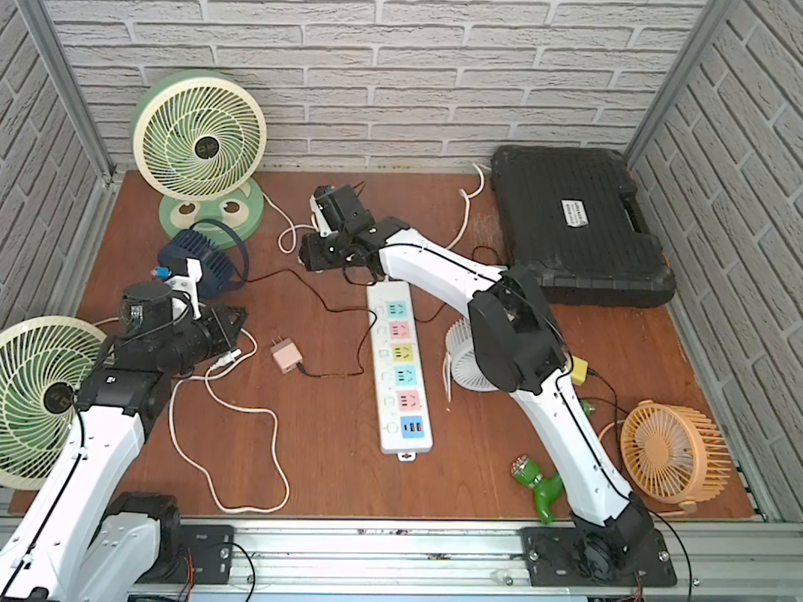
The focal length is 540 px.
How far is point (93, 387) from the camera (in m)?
0.577
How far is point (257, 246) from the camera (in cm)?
109.5
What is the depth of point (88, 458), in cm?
50.6
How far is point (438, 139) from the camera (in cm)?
120.1
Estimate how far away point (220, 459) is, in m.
0.842
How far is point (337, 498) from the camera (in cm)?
80.7
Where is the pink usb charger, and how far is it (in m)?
(286, 352), 0.926 m
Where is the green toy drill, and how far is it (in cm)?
(519, 465), 80.5 cm
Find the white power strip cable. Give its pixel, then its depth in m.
(472, 196), 1.189 m
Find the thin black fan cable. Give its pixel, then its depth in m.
(271, 275), 1.020 m
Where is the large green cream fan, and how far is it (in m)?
(13, 398), 0.722 m
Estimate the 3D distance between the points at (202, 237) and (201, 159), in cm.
13.6
